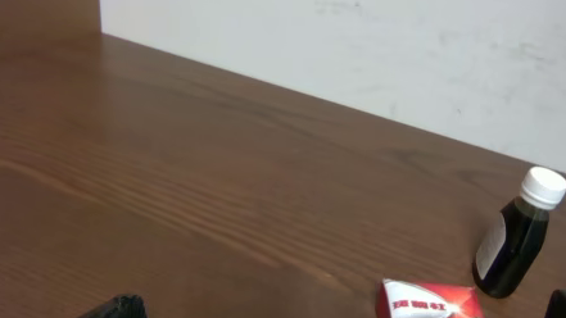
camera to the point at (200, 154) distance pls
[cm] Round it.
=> 46
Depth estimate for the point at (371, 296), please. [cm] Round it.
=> 32
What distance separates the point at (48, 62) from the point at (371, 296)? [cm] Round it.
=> 54
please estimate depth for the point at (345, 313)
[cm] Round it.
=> 30
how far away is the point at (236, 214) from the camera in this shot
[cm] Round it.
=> 38
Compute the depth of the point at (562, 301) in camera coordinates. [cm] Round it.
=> 8
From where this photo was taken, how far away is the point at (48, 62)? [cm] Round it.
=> 61
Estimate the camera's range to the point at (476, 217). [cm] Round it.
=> 42
